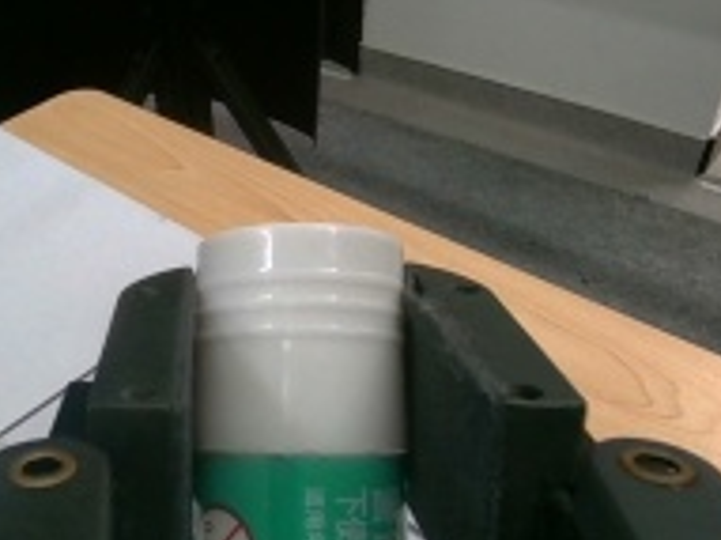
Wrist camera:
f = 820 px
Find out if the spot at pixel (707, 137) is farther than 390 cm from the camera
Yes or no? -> no
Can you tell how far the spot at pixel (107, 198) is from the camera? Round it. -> 45 cm
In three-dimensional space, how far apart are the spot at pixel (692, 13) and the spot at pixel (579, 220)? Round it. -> 39 cm
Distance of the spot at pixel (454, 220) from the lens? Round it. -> 155 cm
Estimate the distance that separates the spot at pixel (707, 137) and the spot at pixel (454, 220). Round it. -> 48 cm
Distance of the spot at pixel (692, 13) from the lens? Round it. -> 150 cm
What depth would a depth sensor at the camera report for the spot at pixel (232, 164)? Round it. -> 52 cm
